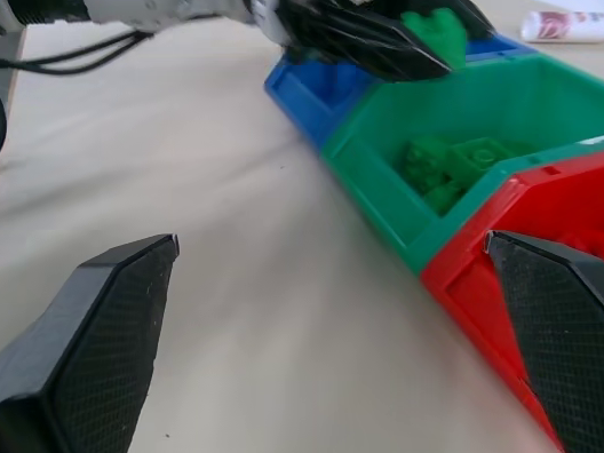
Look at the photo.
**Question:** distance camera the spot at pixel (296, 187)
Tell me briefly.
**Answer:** I'd estimate 325 millimetres.

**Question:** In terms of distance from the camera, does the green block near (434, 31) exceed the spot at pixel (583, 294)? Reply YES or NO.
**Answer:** YES

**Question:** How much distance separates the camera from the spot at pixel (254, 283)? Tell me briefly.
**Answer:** 257 millimetres.

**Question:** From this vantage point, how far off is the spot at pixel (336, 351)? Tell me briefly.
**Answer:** Close to 222 millimetres.

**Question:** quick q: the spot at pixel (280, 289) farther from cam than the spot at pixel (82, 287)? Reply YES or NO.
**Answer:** YES

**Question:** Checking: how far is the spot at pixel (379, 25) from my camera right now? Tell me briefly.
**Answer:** Close to 210 millimetres.

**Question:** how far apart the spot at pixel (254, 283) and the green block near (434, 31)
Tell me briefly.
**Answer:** My estimate is 166 millimetres.

